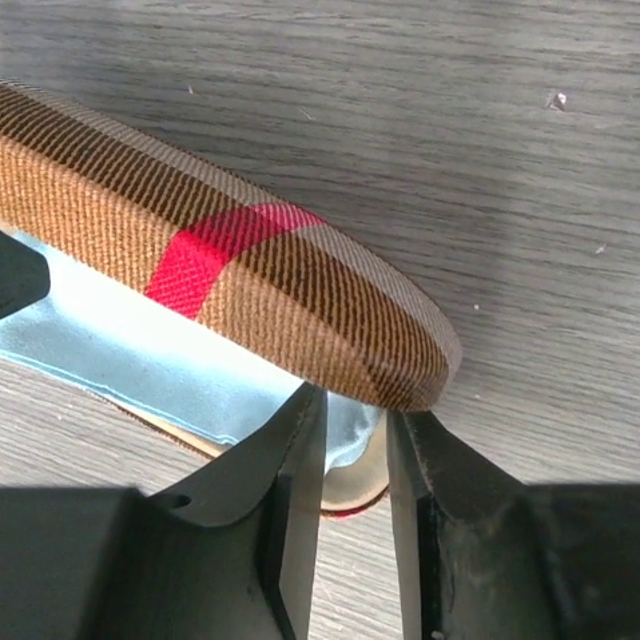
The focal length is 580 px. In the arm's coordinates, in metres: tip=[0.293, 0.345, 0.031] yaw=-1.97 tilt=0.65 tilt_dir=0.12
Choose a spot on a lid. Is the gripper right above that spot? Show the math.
Lid: at (139, 199)
Where the gripper would land: (352, 396)
Gap right in the image ≈ -0.018 m
Gap up in the image ≈ 0.054 m
Image right, in the arm's axes = (cos(yaw), sin(yaw)) = (cos(-1.97), sin(-1.97)) = (-0.389, -0.921)
Image up, in the arm's axes = (-sin(yaw), cos(yaw)) = (0.921, -0.389)
Move = gap right × image right + gap up × image up = -0.018 × (-0.389, -0.921) + 0.054 × (0.921, -0.389) = (0.057, -0.004) m
Goal = tip + move = (0.293, 0.345) + (0.057, -0.004) = (0.350, 0.341) m
Distance to move = √(0.057² + (-0.004)²) = 0.057 m
Lined up (within 0.02 m)? 0.057 ≥ 0.02, so no
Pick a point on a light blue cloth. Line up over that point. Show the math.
Light blue cloth: at (139, 360)
Where the gripper would land: (352, 396)
Gap right in the image ≈ -0.068 m
Gap up in the image ≈ 0.001 m
Image right, in the arm's axes = (cos(yaw), sin(yaw)) = (cos(-1.97), sin(-1.97)) = (-0.389, -0.921)
Image up, in the arm's axes = (-sin(yaw), cos(yaw)) = (0.921, -0.389)
Move = gap right × image right + gap up × image up = -0.068 × (-0.389, -0.921) + 0.001 × (0.921, -0.389) = (0.027, 0.062) m
Goal = tip + move = (0.293, 0.345) + (0.027, 0.062) = (0.320, 0.407) m
Distance to move = √(0.027² + 0.062²) = 0.068 m
Already lined up (within 0.02 m)? 0.068 ≥ 0.02, so no
